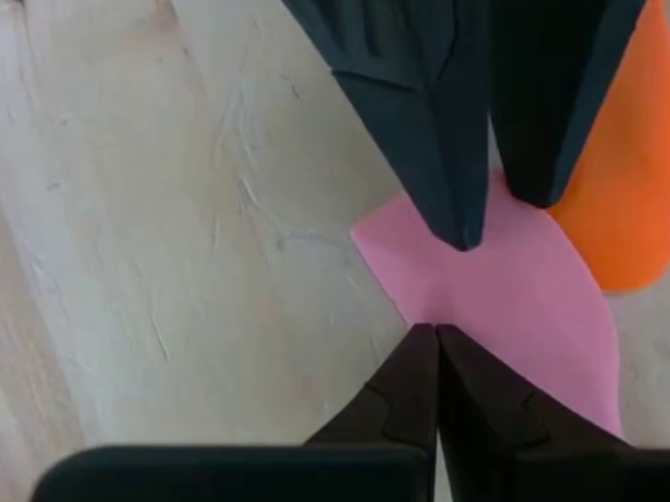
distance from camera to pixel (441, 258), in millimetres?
roughly 106 millimeters
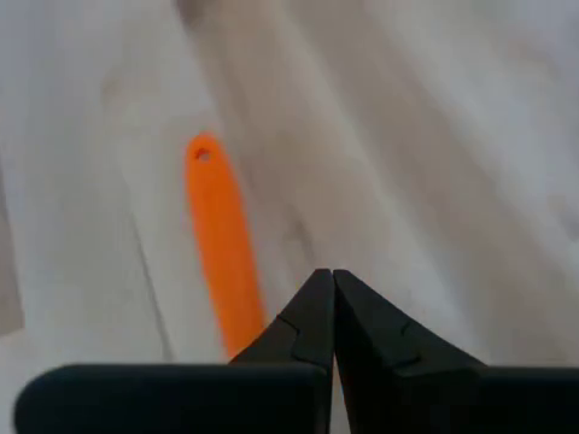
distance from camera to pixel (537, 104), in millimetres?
roughly 146 millimeters
